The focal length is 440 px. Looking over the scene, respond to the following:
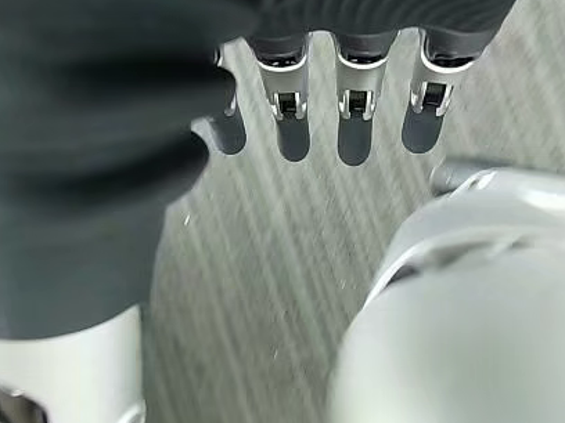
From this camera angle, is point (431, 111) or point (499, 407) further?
point (499, 407)

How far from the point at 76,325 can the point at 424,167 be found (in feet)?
2.025

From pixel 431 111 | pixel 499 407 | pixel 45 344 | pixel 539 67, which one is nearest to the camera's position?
pixel 45 344

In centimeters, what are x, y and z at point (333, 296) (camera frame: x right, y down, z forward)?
(8.3, 13.8, 69.9)

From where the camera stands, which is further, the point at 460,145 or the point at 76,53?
the point at 460,145

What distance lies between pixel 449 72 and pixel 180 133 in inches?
3.98

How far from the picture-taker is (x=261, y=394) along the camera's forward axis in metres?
0.755

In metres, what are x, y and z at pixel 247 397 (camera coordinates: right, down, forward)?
(-0.059, 0.323, 0.765)

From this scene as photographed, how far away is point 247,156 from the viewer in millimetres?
732

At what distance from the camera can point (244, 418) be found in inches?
30.27

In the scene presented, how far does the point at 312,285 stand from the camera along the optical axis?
710 mm

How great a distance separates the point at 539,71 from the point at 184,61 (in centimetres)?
64.3

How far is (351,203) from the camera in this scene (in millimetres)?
677

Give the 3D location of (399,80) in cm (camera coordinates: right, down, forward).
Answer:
(17.4, -19.3, 63.4)

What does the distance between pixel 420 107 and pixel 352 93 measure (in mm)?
25

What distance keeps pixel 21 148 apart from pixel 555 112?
2.169ft

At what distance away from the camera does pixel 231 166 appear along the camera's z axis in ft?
2.438

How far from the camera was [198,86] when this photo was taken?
2.56 inches

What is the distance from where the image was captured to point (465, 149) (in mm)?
610

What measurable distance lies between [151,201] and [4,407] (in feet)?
0.149

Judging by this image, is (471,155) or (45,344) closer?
(45,344)

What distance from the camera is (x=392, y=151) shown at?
64.7 cm

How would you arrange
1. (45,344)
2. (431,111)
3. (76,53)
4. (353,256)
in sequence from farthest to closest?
(353,256) > (431,111) > (45,344) > (76,53)
